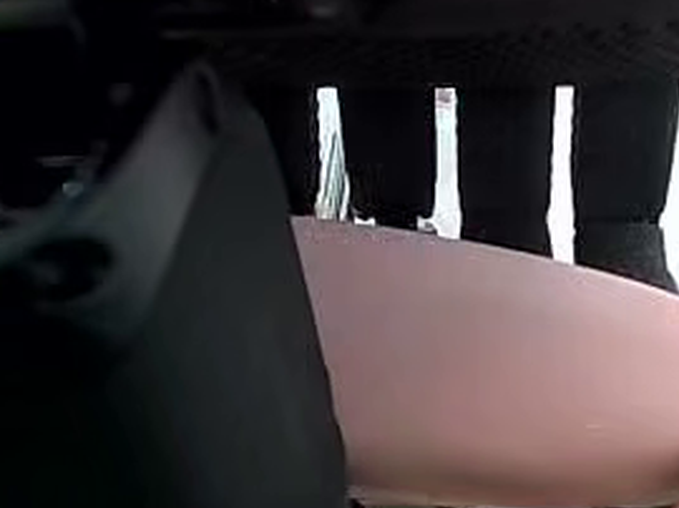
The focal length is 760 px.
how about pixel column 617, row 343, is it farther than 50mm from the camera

Yes.

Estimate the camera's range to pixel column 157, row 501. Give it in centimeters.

5.4

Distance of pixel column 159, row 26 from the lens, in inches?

2.3

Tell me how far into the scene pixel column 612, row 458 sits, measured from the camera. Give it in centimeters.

8.9

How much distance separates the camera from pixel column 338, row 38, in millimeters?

63

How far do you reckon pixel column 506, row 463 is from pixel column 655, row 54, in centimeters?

4.8

